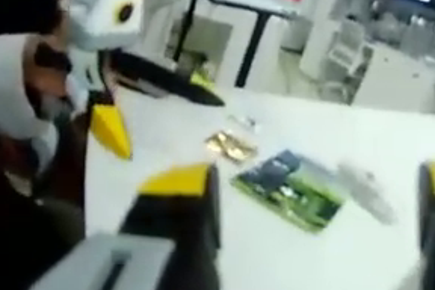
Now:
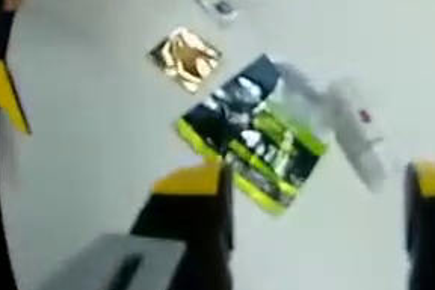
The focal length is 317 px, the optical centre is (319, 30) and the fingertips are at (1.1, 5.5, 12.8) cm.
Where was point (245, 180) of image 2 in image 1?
[284, 215]
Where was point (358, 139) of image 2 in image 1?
[368, 192]
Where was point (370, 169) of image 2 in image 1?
[381, 211]
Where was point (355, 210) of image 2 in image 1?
[373, 239]
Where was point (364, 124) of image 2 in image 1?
[370, 182]
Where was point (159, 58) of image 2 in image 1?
[210, 145]
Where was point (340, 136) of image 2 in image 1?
[354, 193]
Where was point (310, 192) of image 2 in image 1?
[336, 226]
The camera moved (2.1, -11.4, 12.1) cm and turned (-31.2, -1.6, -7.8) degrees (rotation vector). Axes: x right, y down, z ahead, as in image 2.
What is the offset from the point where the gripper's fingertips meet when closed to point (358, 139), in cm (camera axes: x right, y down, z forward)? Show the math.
Same point in image 1: (368, 192)
Lens distortion: too large to triangulate
Estimated depth ~ 30.2 cm
Right of the camera ~ 3.9 cm
Down from the camera ~ 10.9 cm
From the fingertips = (right, down, depth) - fingertips = (3.9, 10.9, 30.2) - (1.1, 5.5, 12.8) = (2.8, 5.4, 17.4) cm
Is that point where the fingertips would close? no
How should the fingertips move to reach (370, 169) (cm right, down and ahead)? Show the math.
Same point in image 1: (381, 211)
Lens distortion: too large to triangulate
Estimated depth ~ 29.3 cm
Right of the camera ~ 5.1 cm
Down from the camera ~ 14.0 cm
From the fingertips = (right, down, depth) - fingertips = (5.1, 14.0, 29.3) - (1.1, 5.5, 12.8) = (4.0, 8.5, 16.5) cm
Is that point where the fingertips would close? no
